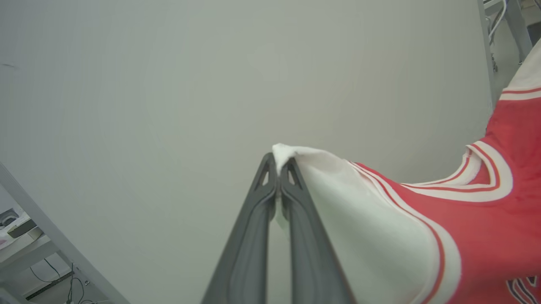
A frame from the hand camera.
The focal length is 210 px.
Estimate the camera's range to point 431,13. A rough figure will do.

20 inches.

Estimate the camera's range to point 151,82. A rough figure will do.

14 inches.

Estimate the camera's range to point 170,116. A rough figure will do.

15 inches.

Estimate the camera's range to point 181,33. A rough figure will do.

14 inches.

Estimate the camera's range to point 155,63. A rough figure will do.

14 inches.

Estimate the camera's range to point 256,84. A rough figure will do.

16 inches.

